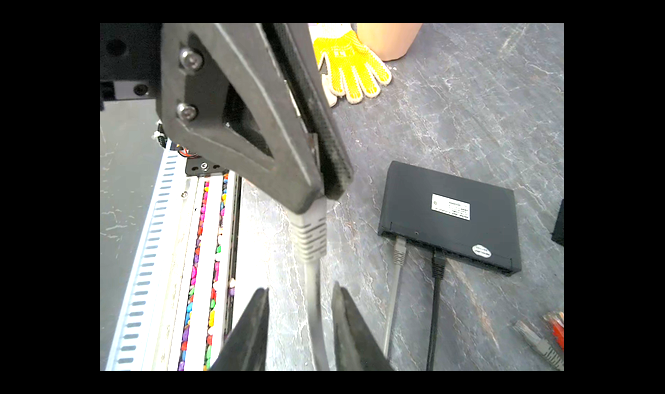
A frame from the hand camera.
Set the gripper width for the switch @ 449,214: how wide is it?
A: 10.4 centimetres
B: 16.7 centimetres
A

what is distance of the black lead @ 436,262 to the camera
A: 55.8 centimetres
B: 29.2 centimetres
B

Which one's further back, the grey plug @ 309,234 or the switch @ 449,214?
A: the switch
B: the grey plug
A

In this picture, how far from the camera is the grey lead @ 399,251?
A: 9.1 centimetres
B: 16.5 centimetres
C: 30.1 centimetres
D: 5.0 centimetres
C

